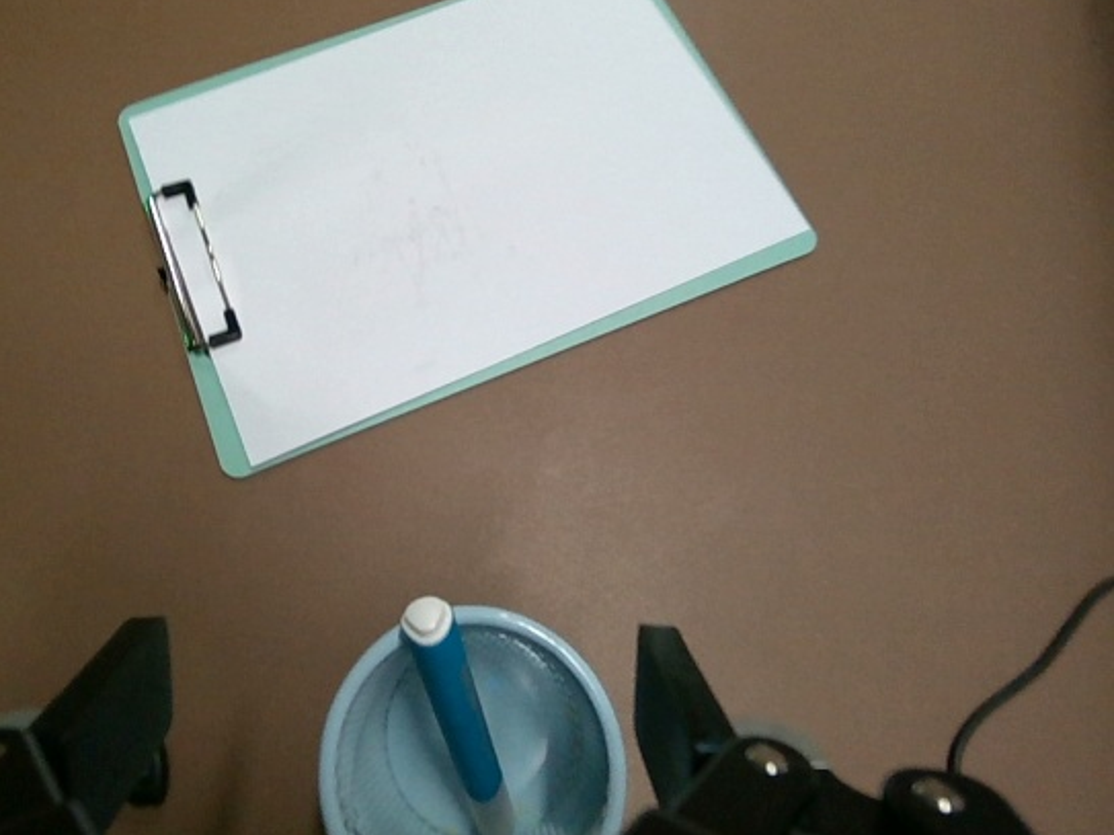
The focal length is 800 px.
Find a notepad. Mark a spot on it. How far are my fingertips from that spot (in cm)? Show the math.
Where the fingertips would meet: at (410, 643), depth ≈ 16.4 cm
Notepad: at (450, 191), depth ≈ 41.0 cm
Ahead = object depth − fingertip depth = 41.0 − 16.4 = 24.6 cm
Right of the fingertips ≈ 0.4 cm
Down from the fingertips ≈ -14.4 cm
Straight-line distance = √(ahead² + right² + down²) = √(24.6² + 0.4² + (-14.4)²) = 28.5 cm
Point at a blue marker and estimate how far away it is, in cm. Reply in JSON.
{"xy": [431, 637], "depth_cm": 22.2}
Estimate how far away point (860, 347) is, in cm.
37.7
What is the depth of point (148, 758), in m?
0.140
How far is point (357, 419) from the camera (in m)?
0.367
